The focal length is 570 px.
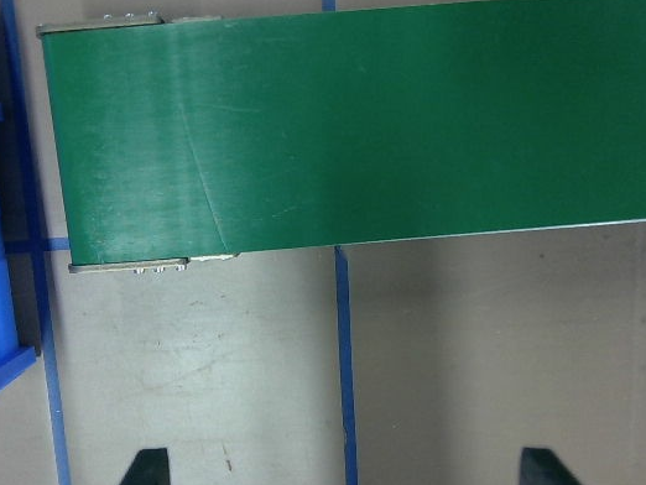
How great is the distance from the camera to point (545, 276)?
1.539ft

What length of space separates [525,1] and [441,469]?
14.35 inches

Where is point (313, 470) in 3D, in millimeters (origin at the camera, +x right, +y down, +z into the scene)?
(-8, 192, 479)

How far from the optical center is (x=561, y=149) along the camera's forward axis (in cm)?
38.7

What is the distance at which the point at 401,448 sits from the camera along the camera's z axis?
0.481 meters

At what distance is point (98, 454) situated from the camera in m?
0.468

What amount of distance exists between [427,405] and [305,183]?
222 mm

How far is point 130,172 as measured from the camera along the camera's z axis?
0.376 meters

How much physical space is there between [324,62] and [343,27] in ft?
0.080

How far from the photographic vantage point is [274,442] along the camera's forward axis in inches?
18.69

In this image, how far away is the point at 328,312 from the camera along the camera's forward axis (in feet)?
1.522

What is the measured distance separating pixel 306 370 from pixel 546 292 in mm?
205

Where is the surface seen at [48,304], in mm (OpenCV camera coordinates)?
(-219, 50, 452)

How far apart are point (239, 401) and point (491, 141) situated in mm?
281

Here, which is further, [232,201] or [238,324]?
[238,324]

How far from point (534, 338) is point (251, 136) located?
28.2 centimetres

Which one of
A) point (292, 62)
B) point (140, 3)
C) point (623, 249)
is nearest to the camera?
point (292, 62)

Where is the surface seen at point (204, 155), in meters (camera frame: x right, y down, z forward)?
(-0.078, -0.058, 0.377)

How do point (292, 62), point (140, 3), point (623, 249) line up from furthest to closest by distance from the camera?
point (623, 249), point (140, 3), point (292, 62)

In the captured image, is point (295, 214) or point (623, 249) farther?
point (623, 249)

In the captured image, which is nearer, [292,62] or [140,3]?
[292,62]

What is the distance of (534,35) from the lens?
14.89 inches

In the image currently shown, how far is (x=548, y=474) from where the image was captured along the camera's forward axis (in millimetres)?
130
